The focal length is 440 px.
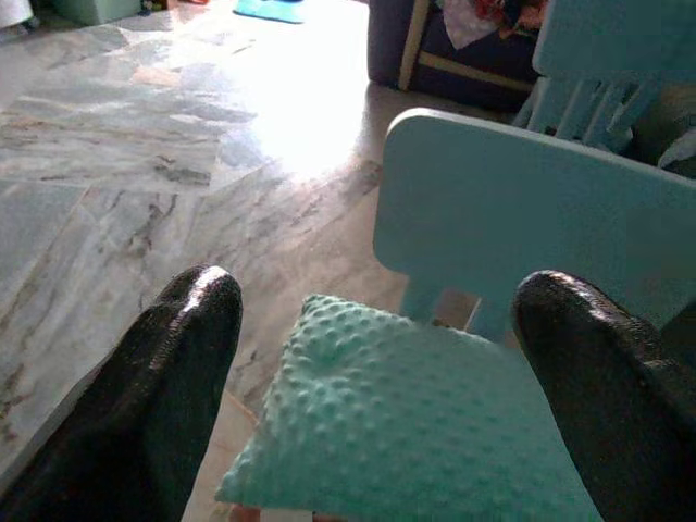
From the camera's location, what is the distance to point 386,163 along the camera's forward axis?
47.5 centimetres

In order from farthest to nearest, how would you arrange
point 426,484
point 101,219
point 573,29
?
1. point 101,219
2. point 573,29
3. point 426,484

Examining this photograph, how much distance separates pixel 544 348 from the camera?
0.094 m

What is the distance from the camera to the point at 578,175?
43.5 cm

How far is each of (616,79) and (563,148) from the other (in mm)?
908

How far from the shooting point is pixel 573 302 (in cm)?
8.7

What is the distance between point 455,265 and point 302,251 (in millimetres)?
740

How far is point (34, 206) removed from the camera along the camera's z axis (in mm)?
1183

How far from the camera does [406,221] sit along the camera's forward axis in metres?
0.504

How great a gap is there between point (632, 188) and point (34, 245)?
1256 mm

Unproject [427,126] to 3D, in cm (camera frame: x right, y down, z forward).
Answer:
(7.5, -13.7, 44.4)

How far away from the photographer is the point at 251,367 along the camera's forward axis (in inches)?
37.71

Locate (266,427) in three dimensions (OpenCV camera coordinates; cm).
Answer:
(-8.4, 16.1, 43.0)

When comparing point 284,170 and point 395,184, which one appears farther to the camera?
point 284,170

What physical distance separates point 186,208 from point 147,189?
0.469 ft

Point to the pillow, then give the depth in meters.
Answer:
[420,430], 0.413 meters

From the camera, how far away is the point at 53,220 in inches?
45.52

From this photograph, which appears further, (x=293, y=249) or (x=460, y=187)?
(x=293, y=249)
